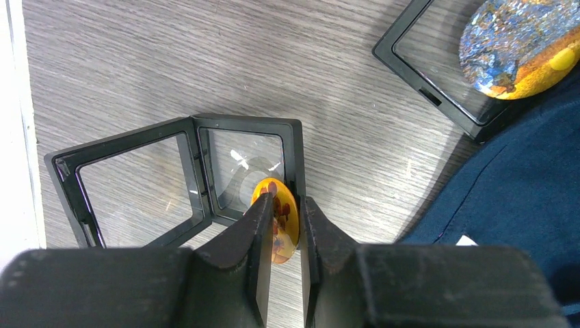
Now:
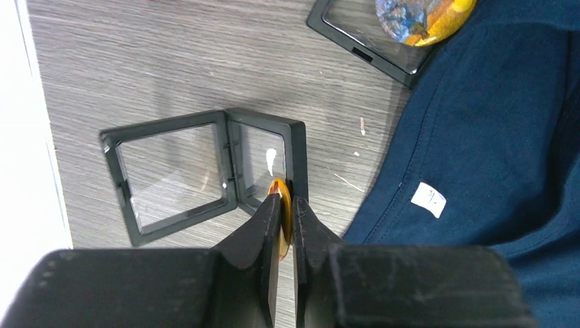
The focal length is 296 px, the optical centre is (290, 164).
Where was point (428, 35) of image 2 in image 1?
[514, 90]
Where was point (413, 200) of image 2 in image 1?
hidden
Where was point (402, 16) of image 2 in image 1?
[489, 64]
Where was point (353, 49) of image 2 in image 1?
[421, 89]
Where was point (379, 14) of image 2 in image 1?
[463, 57]
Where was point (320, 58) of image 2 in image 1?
[376, 90]
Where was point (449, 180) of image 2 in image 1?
[491, 235]
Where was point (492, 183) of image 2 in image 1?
[536, 244]
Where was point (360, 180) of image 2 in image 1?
[394, 222]
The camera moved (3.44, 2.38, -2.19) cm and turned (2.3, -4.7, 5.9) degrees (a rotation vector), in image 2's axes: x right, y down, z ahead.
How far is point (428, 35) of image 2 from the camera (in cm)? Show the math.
Match in image 1: (514, 90)
Lens distortion: small
Corrected for the turn = (514, 90) rotated by (-2.3, 4.7, -5.9) degrees = (543, 73)
Disparity in x = 543 - 428 = 115 px
Pixels from centre = 543 - 290 = 253 px
Depth = (focal length * move right - pixels from centre * move ahead) / disparity = (296 * 3.44 - 253 * (-2.19)) / 115 = (1018.24 - (-554.07)) / 115 = 1572.31 / 115 = 13.7 cm
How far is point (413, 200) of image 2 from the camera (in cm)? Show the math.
Match in image 1: hidden, so can't triangulate
Depth ~ 17.8 cm
